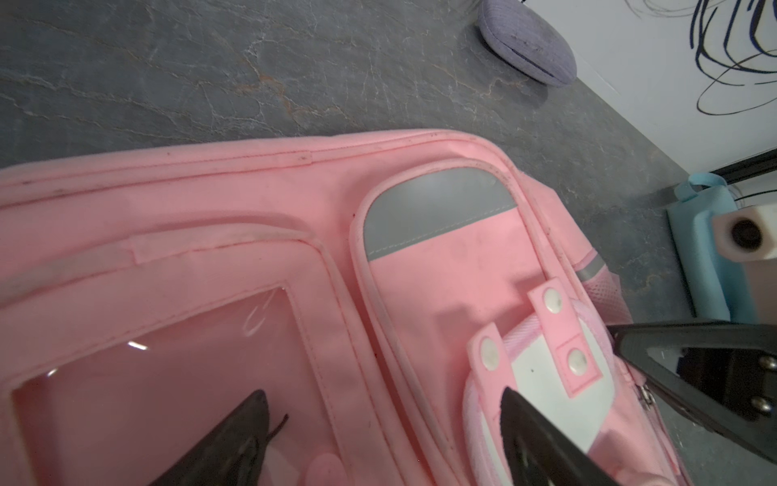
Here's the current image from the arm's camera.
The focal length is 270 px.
| sideways and up-down gripper shift to the bag at pixel [306, 270] | 3.0 cm to the left and 3.2 cm up |
| depth at the bag at pixel [306, 270] | 10.7 cm |
